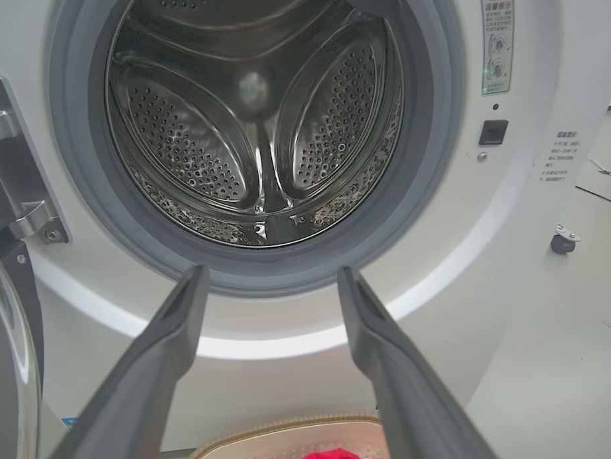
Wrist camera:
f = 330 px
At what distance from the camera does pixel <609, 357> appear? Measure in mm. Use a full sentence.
Pixel <609, 357> sits 636 millimeters from the camera.
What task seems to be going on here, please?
Loading or unloading laundry
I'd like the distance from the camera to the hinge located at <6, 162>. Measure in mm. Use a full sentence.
In camera coordinates, the hinge located at <6, 162> has a depth of 220 millimeters.
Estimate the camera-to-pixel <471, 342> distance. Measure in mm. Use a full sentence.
The distance between the lens and pixel <471, 342> is 399 millimeters.
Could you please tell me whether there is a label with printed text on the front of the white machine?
Yes, there is a label with printed text on the front of the machine.
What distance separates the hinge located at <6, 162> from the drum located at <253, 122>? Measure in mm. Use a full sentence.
The actual distance between the hinge located at <6, 162> and the drum located at <253, 122> is close to 410 millimeters.
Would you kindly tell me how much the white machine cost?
I can't tell the machine's price from this photo.
